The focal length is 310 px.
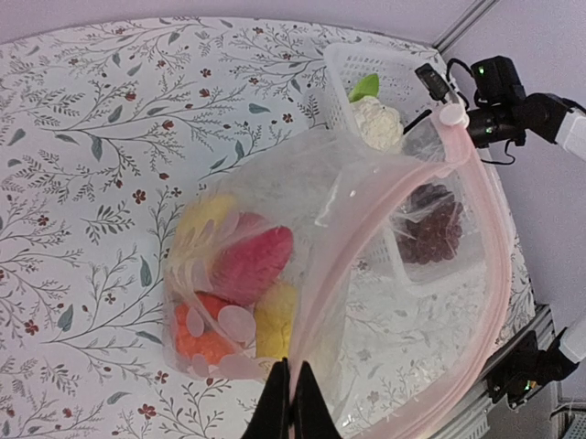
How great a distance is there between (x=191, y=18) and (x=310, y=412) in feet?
1.855

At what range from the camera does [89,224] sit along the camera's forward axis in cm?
31.0

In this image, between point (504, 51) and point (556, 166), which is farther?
point (504, 51)

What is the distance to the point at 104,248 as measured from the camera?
310 mm

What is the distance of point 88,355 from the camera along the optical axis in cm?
27.0

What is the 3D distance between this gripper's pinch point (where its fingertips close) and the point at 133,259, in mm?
286

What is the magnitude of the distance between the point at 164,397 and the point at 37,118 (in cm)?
39.3

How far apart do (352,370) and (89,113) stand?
0.490 meters

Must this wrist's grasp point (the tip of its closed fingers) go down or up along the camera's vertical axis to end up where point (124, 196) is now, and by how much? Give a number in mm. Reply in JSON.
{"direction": "up", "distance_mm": 75}

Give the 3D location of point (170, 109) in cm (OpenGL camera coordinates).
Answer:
(-16.1, 14.4, -38.5)

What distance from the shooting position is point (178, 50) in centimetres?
41.6

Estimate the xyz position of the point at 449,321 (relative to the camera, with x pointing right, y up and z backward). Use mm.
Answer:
(247, -165, -424)

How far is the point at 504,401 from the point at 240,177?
0.637m

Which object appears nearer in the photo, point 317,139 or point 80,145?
point 80,145

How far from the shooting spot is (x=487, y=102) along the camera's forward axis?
0.375 metres

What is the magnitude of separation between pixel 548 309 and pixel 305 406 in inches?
32.30

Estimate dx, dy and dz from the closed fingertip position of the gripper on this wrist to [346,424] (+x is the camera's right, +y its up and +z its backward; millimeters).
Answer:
(74, -224, -250)

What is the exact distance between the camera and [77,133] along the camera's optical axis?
0.331 m

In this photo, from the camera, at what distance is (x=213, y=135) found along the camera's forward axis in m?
0.395

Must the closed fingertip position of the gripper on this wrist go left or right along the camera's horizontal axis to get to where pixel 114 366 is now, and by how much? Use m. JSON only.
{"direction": "left", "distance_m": 0.192}

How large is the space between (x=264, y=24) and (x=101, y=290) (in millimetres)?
497

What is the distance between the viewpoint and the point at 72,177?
31.6 centimetres

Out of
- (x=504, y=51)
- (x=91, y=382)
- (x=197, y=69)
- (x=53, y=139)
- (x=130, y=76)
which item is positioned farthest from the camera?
(x=504, y=51)

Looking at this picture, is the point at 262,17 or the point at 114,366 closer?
the point at 114,366

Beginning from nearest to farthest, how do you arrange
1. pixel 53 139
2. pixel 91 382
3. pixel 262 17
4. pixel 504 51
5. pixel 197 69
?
pixel 91 382 → pixel 53 139 → pixel 197 69 → pixel 262 17 → pixel 504 51

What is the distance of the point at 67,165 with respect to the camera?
31.7 cm

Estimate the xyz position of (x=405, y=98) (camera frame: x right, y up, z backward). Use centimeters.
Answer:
(21.1, 21.6, -52.1)
